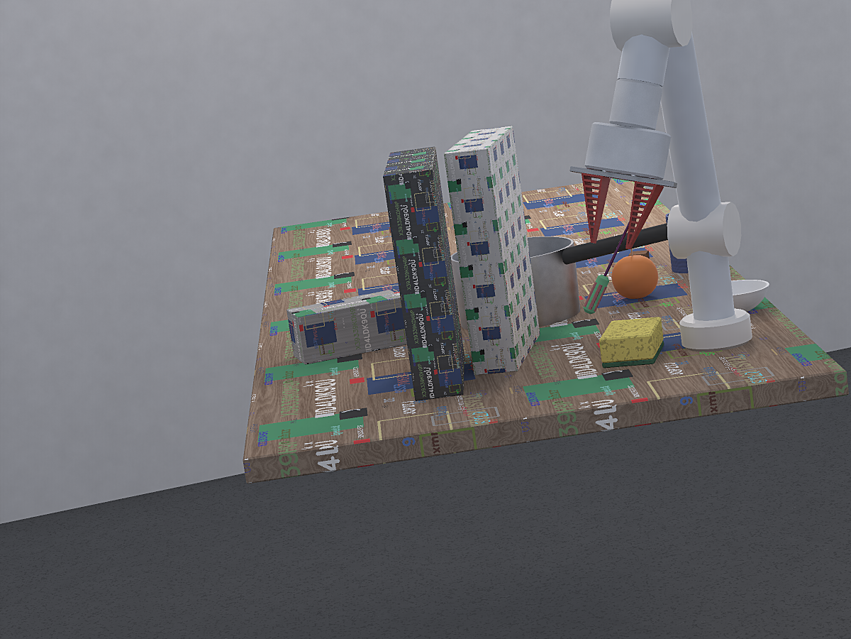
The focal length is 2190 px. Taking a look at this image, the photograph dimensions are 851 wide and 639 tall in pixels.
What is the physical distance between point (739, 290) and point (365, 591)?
2.117m

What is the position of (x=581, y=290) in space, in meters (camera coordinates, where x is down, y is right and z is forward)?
(-0.042, 0.223, 3.130)

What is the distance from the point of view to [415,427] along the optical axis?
2.483m

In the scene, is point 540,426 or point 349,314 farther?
point 349,314

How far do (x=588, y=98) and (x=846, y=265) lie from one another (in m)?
0.946

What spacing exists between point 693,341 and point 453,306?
11.55 inches

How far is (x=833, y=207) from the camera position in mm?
6336

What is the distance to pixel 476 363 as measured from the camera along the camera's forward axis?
2694 millimetres

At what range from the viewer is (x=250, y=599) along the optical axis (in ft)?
16.040

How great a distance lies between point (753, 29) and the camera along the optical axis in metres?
6.183

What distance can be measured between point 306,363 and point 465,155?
0.415 metres

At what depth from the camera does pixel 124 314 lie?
5818 mm

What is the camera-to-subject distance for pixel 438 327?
2589 millimetres

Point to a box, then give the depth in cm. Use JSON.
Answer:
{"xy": [347, 326], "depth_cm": 290.3}

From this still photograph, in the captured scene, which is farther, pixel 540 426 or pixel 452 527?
pixel 452 527

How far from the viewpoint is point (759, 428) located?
18.673ft

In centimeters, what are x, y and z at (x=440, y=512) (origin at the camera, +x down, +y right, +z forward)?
(47.0, 3.6, 535.1)

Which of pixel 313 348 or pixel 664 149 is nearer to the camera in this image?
pixel 664 149
